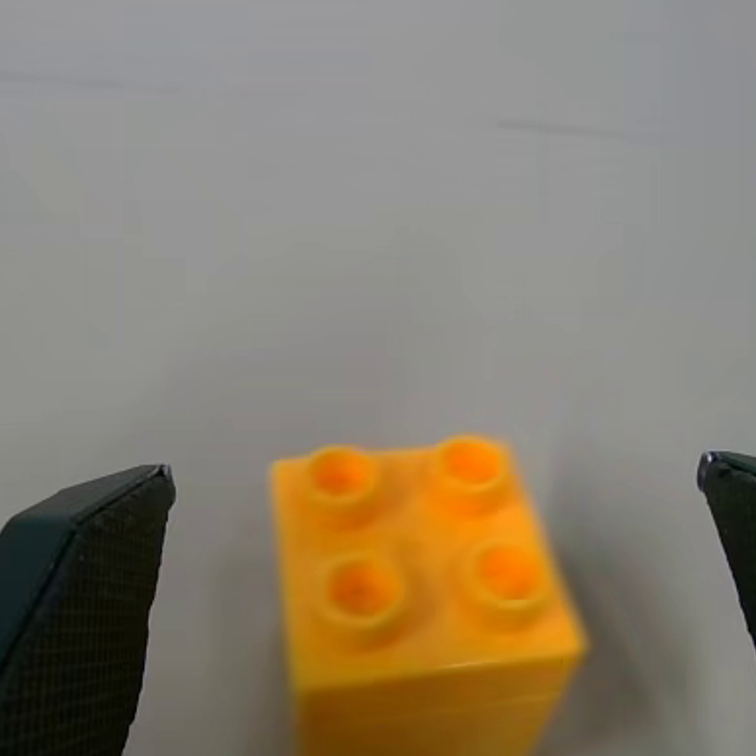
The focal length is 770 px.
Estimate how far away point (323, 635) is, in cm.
9.2
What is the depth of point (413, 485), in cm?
10.7
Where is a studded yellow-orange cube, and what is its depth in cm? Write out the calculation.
Position in the image: (436, 637)
Opposite edges: (285, 632), (571, 606)
Size in the image = √((571 - 285)² + (632 - 606)²) = 287 px
Actual size ≈ 3.6 cm
Distance = focal length · actual size / size in the image = 770 · 3.6 / 287 = 9.7 cm
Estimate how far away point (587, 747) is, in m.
0.118
